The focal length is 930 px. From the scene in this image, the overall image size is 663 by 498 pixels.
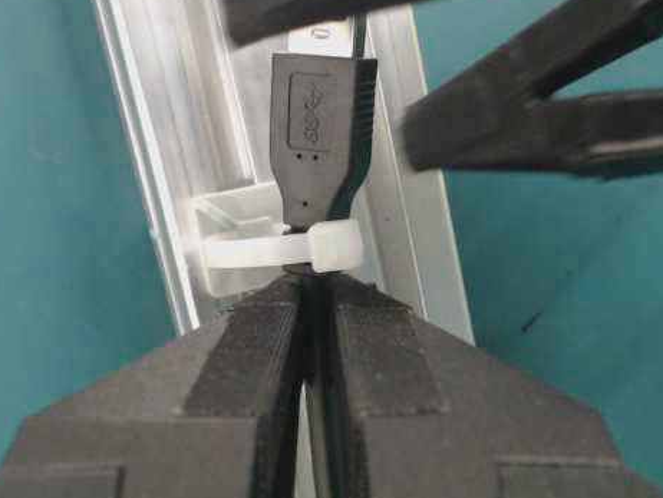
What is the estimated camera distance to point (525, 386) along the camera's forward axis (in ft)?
0.326

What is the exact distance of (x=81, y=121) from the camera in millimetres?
198

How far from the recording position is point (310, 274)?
0.144 meters

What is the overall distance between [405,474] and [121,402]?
0.032m

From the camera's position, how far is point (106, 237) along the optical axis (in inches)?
7.96

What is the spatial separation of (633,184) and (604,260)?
2.1 cm

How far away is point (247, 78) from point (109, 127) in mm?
34

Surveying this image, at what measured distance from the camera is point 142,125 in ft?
0.595

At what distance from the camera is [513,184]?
0.235 meters

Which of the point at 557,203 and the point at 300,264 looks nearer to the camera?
the point at 300,264

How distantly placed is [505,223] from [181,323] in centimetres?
8.9

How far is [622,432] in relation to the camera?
255 millimetres

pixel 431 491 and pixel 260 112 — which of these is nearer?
pixel 431 491

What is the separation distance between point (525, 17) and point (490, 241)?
5.5 cm

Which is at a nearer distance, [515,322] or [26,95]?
[26,95]

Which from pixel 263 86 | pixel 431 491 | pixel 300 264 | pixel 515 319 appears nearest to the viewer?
pixel 431 491

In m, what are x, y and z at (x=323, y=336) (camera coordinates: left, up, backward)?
(0.001, -0.013, -0.139)

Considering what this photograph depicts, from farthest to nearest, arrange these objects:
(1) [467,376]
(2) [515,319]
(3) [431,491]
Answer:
(2) [515,319] > (1) [467,376] > (3) [431,491]

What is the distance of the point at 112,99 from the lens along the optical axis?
0.199 meters

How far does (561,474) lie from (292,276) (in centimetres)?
7.5

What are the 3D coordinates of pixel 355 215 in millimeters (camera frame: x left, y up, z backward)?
(-5, 7, -191)

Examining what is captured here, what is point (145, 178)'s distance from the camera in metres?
0.191

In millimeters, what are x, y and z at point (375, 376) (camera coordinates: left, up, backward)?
(-5, -14, -105)
